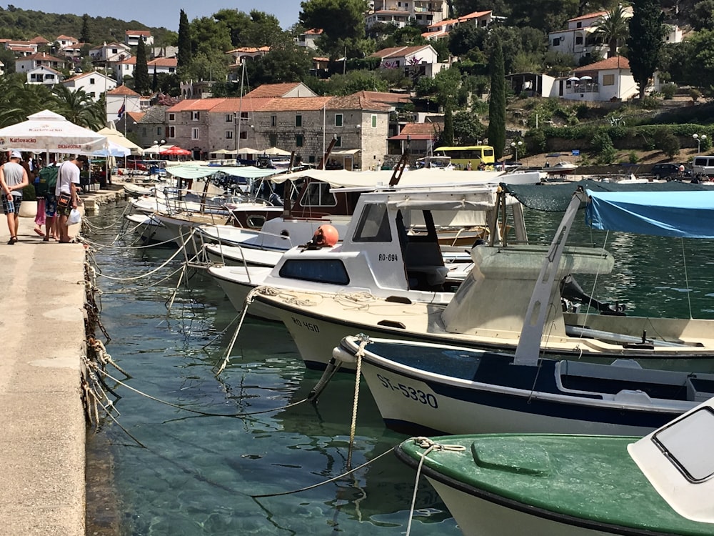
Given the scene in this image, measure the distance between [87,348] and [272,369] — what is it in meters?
3.35

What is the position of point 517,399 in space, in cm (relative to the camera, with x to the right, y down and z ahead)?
(167, 137, 895)

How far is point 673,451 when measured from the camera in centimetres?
647

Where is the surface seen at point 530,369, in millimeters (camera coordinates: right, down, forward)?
(1956, 1145, 9672)

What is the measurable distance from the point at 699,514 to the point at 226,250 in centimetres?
1643

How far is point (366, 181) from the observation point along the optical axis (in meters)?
19.3

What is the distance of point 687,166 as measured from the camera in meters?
68.5

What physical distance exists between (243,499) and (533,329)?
372 centimetres

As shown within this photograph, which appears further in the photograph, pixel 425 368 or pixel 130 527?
pixel 425 368

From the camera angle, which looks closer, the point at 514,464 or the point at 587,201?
the point at 514,464

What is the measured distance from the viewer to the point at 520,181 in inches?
557

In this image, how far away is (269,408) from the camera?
1206 centimetres

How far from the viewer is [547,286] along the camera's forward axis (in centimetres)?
980

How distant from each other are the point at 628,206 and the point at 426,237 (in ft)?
19.3

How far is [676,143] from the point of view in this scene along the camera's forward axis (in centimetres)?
7525

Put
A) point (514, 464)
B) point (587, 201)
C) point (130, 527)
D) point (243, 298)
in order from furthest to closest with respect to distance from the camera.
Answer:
1. point (243, 298)
2. point (587, 201)
3. point (130, 527)
4. point (514, 464)

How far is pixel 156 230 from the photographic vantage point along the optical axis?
30078mm

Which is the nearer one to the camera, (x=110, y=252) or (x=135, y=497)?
(x=135, y=497)

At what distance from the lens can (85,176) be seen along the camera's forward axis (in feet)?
159

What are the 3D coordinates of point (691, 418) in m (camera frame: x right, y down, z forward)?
(2.57, 1.15, 6.59)

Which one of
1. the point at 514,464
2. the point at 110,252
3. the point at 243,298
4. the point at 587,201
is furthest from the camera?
the point at 110,252

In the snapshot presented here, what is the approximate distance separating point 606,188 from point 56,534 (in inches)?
283

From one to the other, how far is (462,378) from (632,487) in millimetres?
3252
